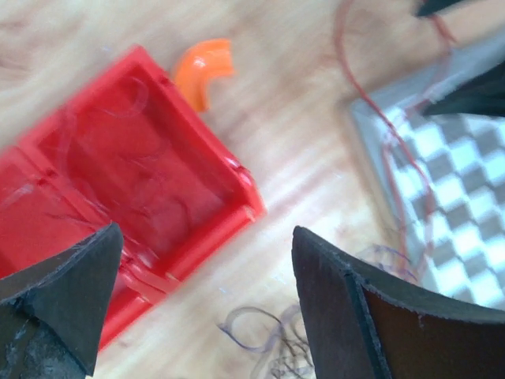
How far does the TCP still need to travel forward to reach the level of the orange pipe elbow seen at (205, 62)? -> 0.222 m
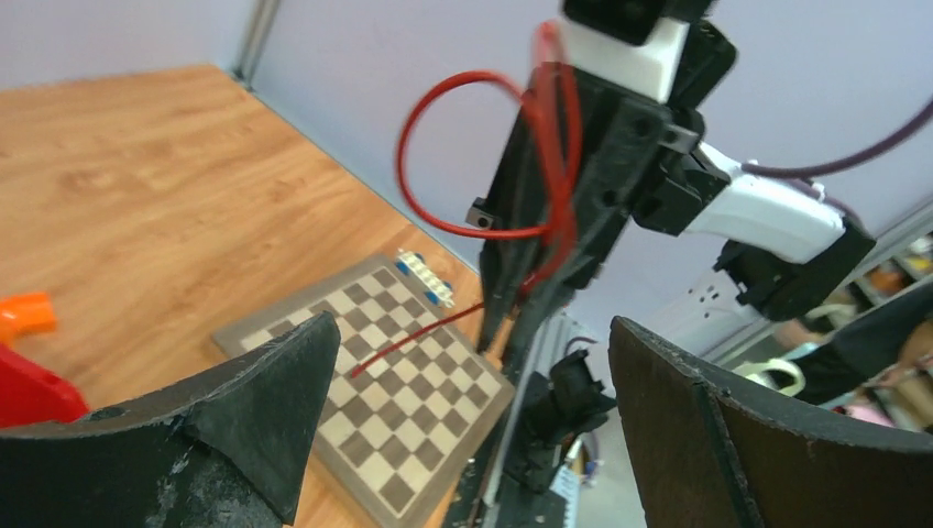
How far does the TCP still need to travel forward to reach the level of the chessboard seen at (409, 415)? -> 0.134 m
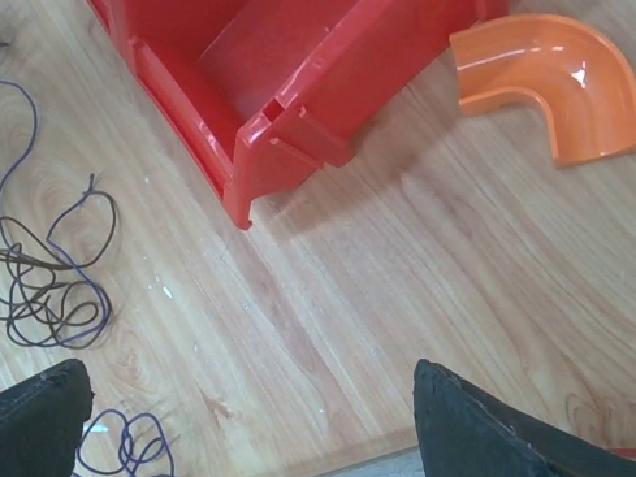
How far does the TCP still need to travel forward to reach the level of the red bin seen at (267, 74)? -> 0.205 m
